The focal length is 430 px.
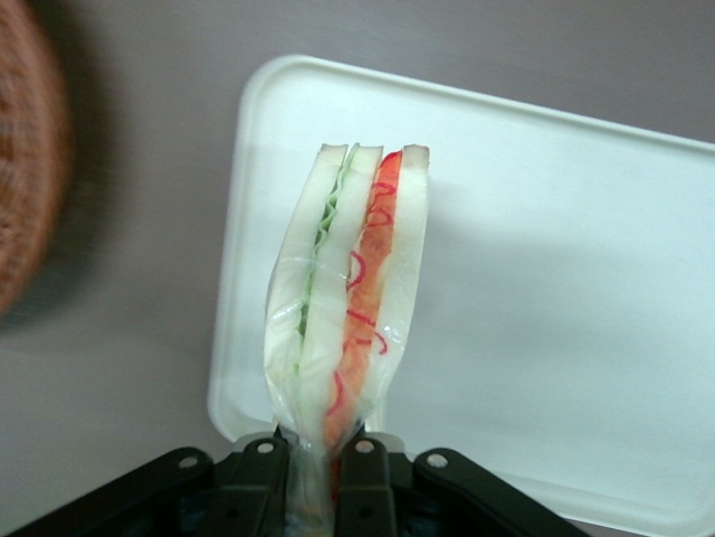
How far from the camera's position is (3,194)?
231mm

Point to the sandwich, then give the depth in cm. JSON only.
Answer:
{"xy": [349, 294], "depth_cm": 12.9}

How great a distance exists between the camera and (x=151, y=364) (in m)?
0.317

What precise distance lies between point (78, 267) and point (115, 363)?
7.5cm

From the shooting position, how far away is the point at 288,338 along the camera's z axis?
126 mm

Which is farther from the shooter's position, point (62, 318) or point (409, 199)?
point (62, 318)

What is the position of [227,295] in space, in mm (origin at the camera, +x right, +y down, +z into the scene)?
(-91, 15, 295)

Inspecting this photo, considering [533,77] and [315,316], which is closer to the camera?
[315,316]

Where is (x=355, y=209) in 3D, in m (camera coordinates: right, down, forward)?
(-0.002, -0.021, 0.144)

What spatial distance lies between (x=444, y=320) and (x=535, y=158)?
0.116 metres

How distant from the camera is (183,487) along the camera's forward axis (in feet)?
0.334

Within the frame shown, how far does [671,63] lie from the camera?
0.237 meters

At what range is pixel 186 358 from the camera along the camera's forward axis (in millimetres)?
314

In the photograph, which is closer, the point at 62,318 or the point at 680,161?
the point at 680,161

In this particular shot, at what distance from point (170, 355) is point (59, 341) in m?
0.083

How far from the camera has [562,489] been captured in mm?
323

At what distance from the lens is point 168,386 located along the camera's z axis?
322 millimetres
